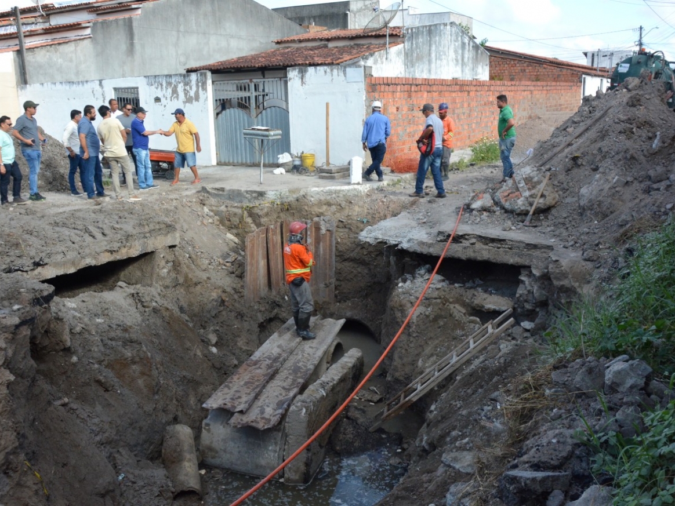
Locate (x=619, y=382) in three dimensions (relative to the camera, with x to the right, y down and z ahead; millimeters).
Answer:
(1638, 751, 3499)

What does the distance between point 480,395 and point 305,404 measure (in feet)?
6.02

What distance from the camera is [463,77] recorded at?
19.7 metres

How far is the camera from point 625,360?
3.67 m

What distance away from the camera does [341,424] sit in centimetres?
717

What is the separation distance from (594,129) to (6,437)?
9302 mm

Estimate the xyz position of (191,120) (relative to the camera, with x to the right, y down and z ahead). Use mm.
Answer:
(-3591, -3268, 14679)

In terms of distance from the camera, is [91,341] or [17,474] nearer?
[17,474]

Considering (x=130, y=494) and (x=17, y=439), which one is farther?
(x=130, y=494)

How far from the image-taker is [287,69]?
13.5 m

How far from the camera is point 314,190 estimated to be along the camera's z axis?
35.8ft

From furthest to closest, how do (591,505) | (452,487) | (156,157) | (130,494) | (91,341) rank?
1. (156,157)
2. (91,341)
3. (130,494)
4. (452,487)
5. (591,505)

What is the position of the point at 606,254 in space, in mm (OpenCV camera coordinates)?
(2949, 19, 6596)

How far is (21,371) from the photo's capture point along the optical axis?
16.1ft

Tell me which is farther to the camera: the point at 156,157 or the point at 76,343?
the point at 156,157

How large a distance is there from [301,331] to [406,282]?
1699mm

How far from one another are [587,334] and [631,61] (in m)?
17.2

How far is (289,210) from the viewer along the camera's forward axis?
10.7 metres

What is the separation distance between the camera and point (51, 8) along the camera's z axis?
774 inches

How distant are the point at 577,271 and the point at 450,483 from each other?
10.6 ft

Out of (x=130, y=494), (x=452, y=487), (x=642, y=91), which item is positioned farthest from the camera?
(x=642, y=91)

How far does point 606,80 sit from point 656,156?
25.1 metres

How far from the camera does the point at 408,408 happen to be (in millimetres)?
7446
